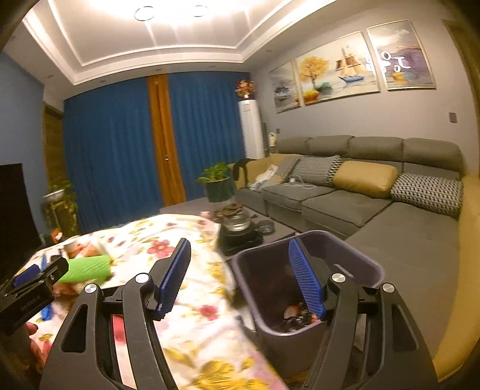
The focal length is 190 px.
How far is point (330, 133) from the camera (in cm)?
210.9
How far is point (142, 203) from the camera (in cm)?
278.2
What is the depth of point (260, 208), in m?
2.20
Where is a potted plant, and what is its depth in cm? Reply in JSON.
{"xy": [219, 187], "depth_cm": 124.5}
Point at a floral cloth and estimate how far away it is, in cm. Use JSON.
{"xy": [207, 351], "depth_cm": 16.1}
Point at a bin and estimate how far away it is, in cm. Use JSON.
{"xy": [262, 270], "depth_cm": 39.5}
